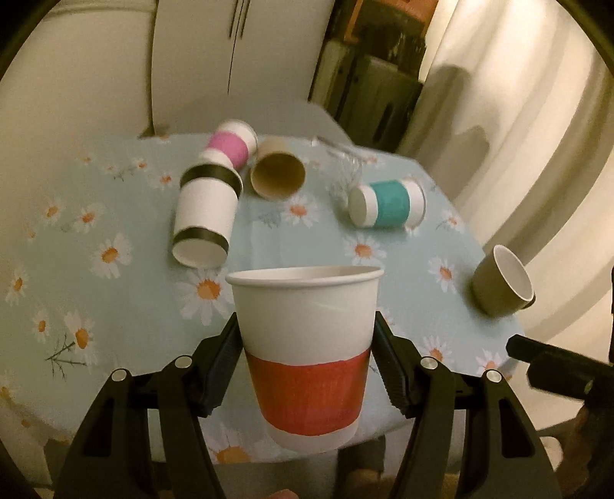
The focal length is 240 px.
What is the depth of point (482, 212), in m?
0.718
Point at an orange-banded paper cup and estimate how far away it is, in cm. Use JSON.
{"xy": [306, 321], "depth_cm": 7.9}
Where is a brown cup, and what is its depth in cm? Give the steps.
Location: (278, 174)
Edge pixels: (252, 187), (294, 155)
Size in pixels = sqrt((294 - 252)^2 + (187 - 155)^2) = 53 px
Real size ≈ 6.7 cm
Distance = focal length * real size / size in pixels = 240 * 6.7 / 53 = 30.3 cm
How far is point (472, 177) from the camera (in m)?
0.762
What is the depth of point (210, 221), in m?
0.194
